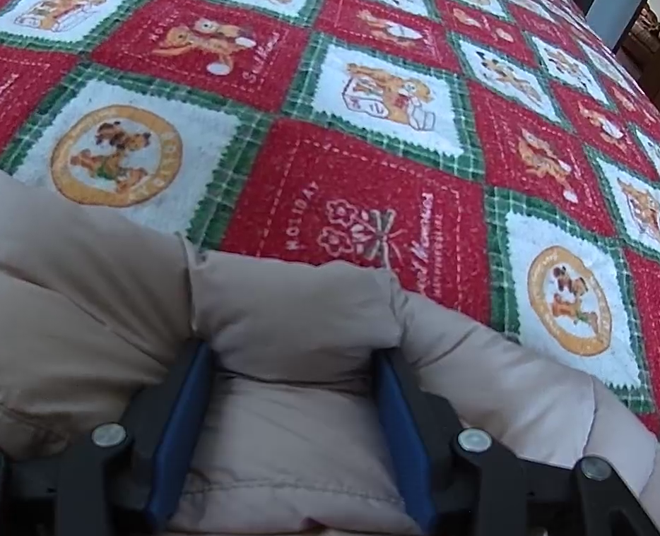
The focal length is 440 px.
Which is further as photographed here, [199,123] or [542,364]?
[199,123]

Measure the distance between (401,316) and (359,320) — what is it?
0.047 feet

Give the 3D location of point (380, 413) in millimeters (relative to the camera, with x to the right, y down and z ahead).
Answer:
(13, 36, 102)

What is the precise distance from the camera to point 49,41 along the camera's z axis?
0.154 metres

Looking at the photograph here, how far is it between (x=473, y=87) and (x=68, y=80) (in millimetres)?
219

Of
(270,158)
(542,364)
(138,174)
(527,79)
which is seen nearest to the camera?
(542,364)

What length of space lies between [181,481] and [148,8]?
22.7 cm

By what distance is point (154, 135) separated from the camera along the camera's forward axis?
0.143m

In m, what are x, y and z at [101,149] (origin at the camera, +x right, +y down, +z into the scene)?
(-0.080, -0.042, 0.133)

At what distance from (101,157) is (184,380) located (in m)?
0.089

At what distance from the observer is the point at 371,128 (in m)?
0.181

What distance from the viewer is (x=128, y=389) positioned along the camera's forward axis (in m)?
0.091

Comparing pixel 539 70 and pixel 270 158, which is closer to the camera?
pixel 270 158

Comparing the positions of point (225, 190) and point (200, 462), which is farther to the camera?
point (225, 190)

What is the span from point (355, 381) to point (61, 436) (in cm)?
7.3

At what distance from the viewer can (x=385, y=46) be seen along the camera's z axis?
23.5 centimetres

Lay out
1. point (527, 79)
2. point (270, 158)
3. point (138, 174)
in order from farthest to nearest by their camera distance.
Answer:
point (527, 79) > point (270, 158) > point (138, 174)

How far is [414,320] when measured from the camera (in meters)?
0.118

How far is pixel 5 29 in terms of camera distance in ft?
0.503

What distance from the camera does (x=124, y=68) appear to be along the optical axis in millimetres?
157

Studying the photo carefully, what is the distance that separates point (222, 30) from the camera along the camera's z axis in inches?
7.67

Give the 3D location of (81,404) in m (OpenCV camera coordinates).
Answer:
(-0.054, 0.031, 0.081)

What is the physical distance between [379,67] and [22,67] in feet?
0.594
